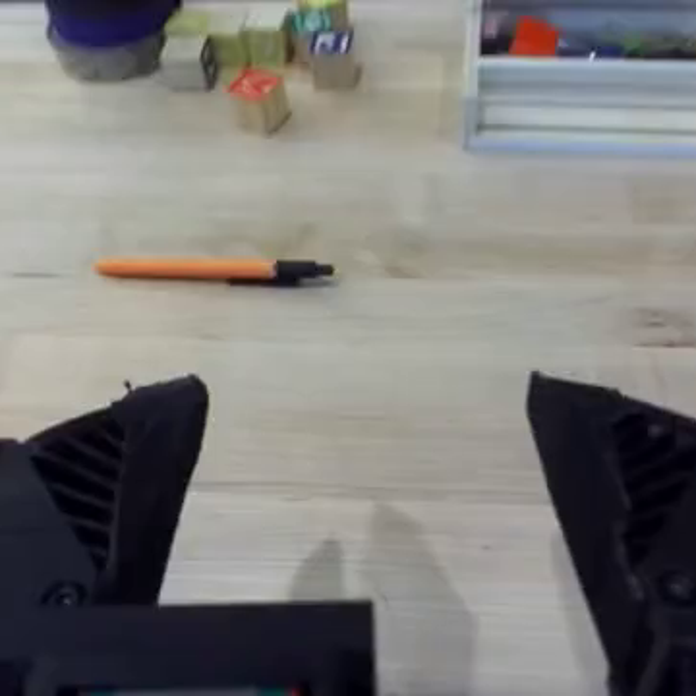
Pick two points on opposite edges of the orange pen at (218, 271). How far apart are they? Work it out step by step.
True size ~ 14.6 cm
Edge pixels: (95, 270), (333, 273)
Size in pixels = sqrt((333 - 95)**2 + (273 - 270)**2) = 238 px
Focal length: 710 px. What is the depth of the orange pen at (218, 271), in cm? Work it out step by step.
Distance from the camera = focal length * true size / size in pixels = 710 * 14.6 / 238 = 43.6 cm
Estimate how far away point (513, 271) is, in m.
0.413
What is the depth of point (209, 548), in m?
0.329
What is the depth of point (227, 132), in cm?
50.2
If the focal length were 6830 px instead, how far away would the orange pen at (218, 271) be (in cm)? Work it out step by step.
Distance from the camera = focal length * true size / size in pixels = 6830 * 14.6 / 238 = 419.0 cm
